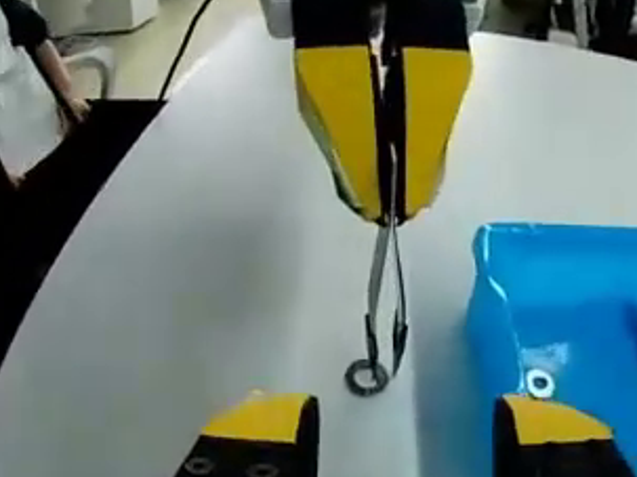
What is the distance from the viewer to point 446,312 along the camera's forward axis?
217 millimetres

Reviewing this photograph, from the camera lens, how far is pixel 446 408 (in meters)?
0.179

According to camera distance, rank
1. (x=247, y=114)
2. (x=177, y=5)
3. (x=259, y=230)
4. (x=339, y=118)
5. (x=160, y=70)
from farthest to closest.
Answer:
1. (x=177, y=5)
2. (x=160, y=70)
3. (x=247, y=114)
4. (x=259, y=230)
5. (x=339, y=118)

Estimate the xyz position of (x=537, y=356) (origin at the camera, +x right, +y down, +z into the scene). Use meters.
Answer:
(0.103, 0.059, 0.191)

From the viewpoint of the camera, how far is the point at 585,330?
0.198 metres

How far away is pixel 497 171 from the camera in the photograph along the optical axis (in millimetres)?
305

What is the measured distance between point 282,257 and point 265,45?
0.344 m

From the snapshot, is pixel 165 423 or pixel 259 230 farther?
pixel 259 230

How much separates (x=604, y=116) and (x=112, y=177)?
461 millimetres

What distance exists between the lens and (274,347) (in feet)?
0.676

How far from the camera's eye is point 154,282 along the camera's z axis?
235 millimetres

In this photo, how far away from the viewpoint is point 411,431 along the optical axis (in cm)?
17.2

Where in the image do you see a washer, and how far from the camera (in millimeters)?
[366,375], 194 millimeters

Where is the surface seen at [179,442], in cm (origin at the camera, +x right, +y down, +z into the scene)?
(-6.3, 8.7, 17.1)

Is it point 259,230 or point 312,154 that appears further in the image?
point 312,154

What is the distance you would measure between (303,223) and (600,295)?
176 millimetres

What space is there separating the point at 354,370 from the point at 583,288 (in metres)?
0.126

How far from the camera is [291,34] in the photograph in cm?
12.4
